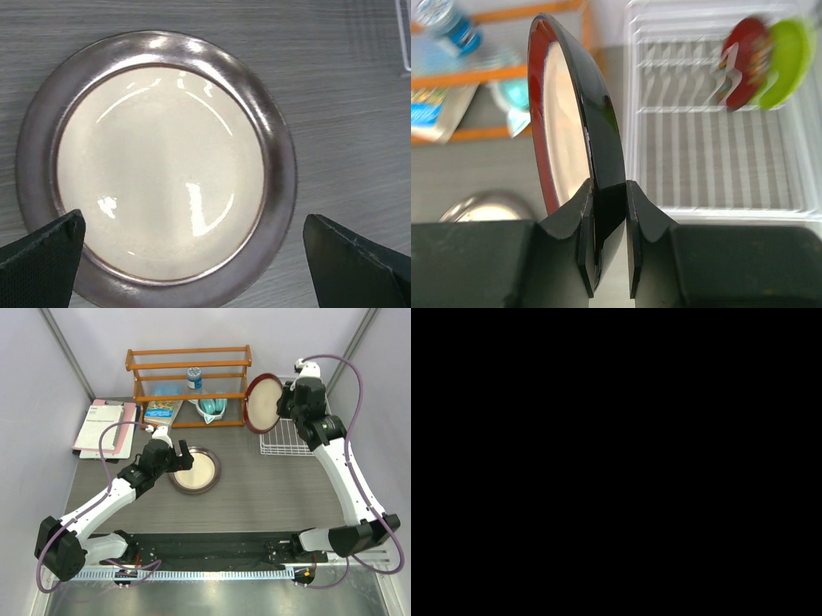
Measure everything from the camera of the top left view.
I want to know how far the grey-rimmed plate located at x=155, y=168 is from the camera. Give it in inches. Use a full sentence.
The distance from the camera to the grey-rimmed plate located at x=155, y=168 is 11.7 in.
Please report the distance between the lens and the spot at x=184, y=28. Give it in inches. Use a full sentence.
Seen from the camera, the spot at x=184, y=28 lies at a depth of 13.3 in.
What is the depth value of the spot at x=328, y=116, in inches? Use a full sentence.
The camera sees the spot at x=328, y=116 at a depth of 15.2 in.
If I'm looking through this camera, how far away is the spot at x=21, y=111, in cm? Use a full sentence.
The distance from the camera to the spot at x=21, y=111 is 27.6 cm.
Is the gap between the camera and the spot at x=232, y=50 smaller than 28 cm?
no
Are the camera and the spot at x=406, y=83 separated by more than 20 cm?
yes
